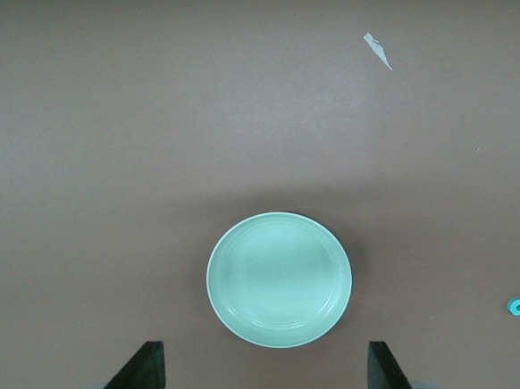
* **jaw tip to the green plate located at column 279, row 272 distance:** 12.7 inches.
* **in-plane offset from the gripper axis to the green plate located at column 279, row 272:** Left: 0.1 inches, then down: 1.7 inches.
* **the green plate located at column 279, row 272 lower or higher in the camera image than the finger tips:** Higher.
